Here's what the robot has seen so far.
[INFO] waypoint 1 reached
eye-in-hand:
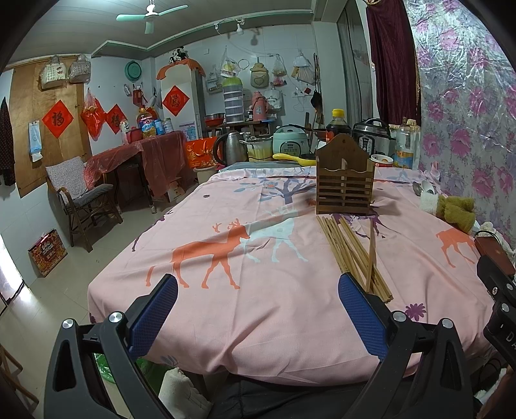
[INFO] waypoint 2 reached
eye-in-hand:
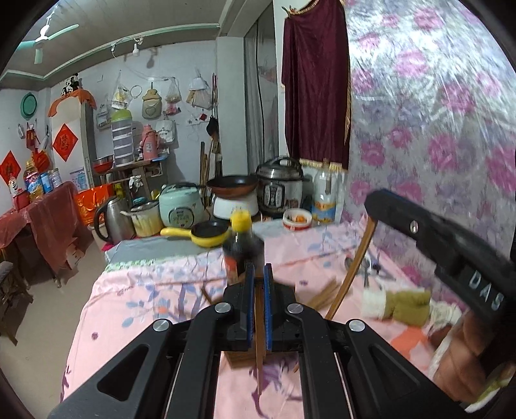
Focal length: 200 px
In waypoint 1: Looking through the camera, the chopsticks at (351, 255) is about thirty-three centimetres away.
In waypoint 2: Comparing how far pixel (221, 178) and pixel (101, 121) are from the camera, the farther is pixel (101, 121).
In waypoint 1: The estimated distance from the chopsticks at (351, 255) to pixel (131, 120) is three hundred twenty-two centimetres.
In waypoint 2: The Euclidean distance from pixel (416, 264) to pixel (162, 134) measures two hundred forty-three centimetres.
